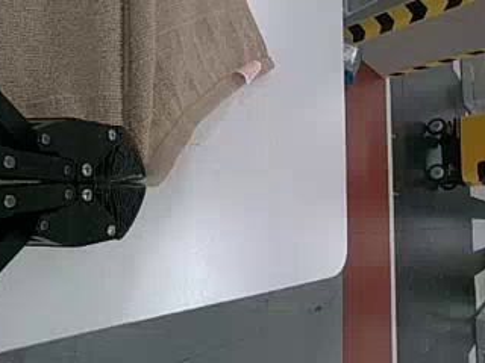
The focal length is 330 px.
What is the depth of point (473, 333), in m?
4.98
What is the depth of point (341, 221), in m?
0.46
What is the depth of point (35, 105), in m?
0.19
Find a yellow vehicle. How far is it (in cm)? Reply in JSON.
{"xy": [470, 155], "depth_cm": 341.0}
